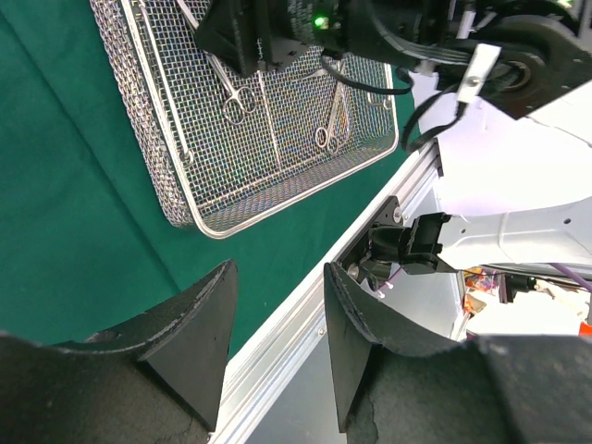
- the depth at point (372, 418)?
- The depth is 66 mm.
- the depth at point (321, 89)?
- The depth is 491 mm.
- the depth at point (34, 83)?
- The depth is 261 mm.
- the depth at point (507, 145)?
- The depth is 708 mm.
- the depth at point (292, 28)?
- The depth is 263 mm.
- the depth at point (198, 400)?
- The depth is 90 mm.
